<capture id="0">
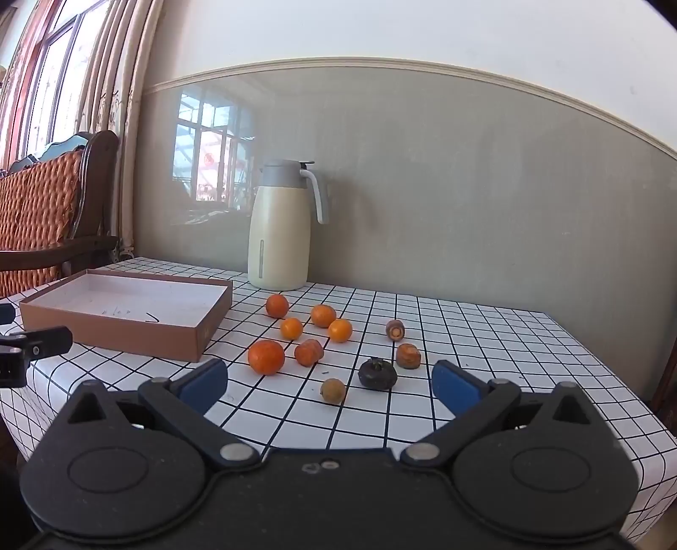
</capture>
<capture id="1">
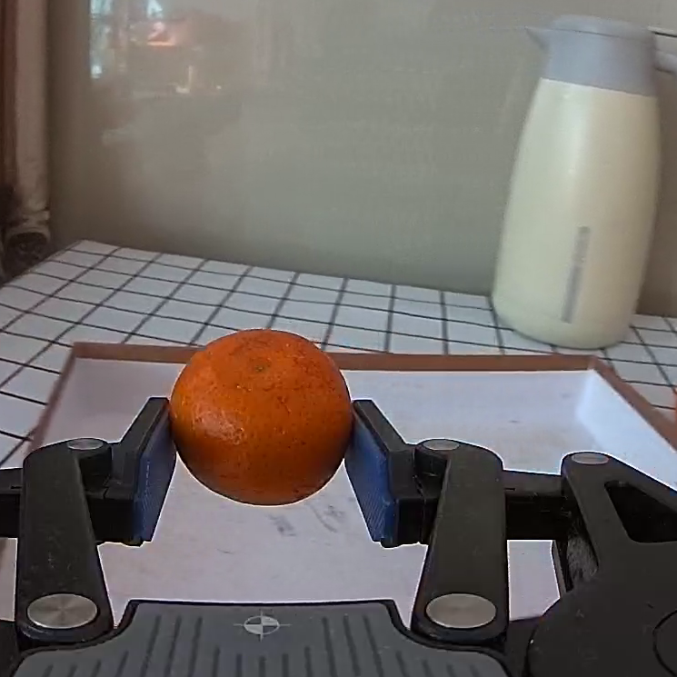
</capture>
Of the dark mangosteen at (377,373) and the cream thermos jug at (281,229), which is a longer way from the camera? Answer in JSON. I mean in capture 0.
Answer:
{"value": "cream thermos jug"}
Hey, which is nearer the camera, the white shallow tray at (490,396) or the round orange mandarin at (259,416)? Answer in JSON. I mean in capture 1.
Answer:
{"value": "round orange mandarin"}
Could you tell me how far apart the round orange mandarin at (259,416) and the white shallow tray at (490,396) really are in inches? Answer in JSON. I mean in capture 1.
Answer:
{"value_in": 12.9}
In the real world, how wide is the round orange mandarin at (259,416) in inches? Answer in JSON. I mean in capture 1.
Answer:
{"value_in": 1.4}
